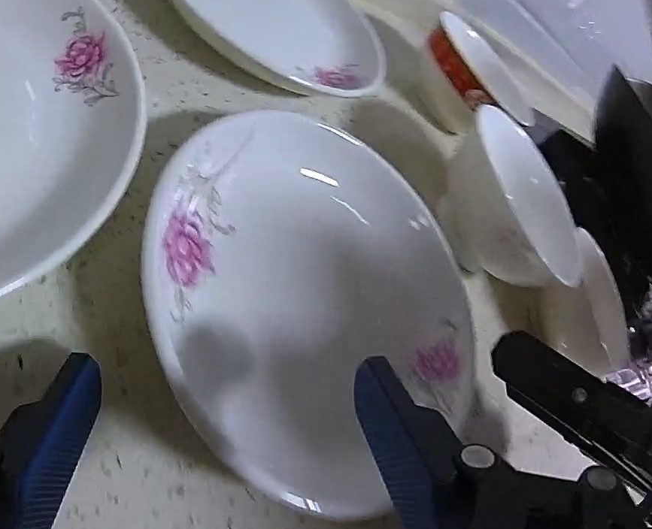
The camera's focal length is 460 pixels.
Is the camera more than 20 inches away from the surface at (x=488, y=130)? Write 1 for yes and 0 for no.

0

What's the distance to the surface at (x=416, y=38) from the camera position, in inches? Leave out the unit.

16.6

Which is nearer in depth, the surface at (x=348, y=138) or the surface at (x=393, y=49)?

surface at (x=348, y=138)

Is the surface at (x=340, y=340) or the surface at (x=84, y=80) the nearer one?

surface at (x=84, y=80)

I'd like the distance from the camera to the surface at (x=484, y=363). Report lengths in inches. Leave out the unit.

10.3

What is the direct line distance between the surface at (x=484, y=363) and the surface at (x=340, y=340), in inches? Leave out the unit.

4.8

